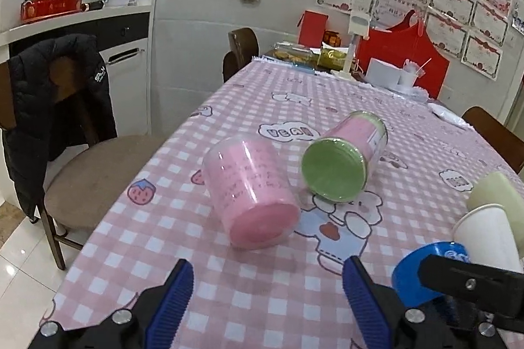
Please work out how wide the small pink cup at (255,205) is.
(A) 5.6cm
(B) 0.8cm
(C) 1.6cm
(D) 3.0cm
(A)
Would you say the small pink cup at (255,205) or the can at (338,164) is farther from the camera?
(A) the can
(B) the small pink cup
(A)
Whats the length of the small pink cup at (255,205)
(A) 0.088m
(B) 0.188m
(A)
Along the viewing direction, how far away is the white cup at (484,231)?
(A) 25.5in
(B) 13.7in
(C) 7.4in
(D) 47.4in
(C)
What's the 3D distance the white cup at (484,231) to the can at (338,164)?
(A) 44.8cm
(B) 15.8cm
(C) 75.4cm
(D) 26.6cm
(B)
